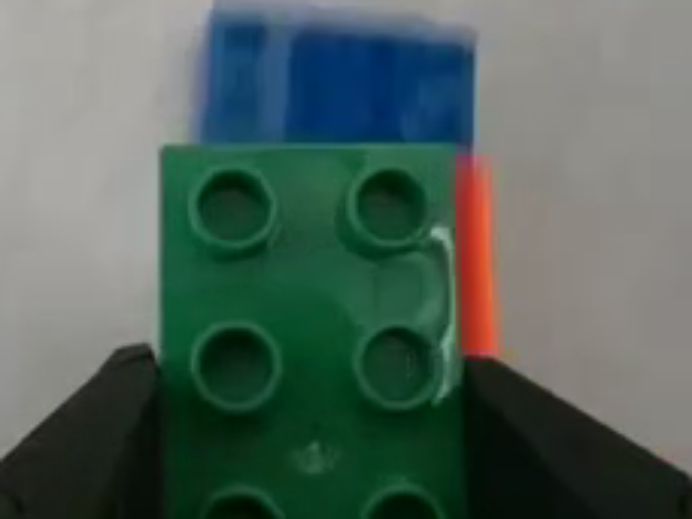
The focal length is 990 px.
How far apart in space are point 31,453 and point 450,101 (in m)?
0.174

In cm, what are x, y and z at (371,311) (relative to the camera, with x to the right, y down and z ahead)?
(0.2, 0.5, 10.2)

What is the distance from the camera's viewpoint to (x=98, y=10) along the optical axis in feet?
0.771

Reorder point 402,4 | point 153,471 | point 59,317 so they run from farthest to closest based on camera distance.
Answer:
1. point 402,4
2. point 59,317
3. point 153,471

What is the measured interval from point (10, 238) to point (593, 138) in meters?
0.151

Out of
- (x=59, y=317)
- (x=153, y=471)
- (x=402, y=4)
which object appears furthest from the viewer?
(x=402, y=4)

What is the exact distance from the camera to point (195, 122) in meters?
0.237

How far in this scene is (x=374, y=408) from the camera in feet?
0.331

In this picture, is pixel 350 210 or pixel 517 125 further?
pixel 517 125

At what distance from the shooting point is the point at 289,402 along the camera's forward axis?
0.327 ft

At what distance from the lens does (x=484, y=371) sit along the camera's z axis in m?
0.103

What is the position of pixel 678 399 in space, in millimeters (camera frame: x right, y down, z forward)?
(83, 35, 263)

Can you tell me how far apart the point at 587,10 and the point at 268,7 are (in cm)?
8.7

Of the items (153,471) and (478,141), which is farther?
(478,141)

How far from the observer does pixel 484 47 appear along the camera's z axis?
0.858 ft

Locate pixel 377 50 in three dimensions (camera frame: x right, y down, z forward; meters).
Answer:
(0.007, -0.049, 0.232)

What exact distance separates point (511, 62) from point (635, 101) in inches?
1.41

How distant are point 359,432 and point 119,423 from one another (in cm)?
2.6

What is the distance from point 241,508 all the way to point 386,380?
19 mm

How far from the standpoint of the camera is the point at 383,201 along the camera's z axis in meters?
0.106

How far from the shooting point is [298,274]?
0.102m

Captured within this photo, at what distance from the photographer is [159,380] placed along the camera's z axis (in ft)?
0.318

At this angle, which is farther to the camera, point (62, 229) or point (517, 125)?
point (517, 125)
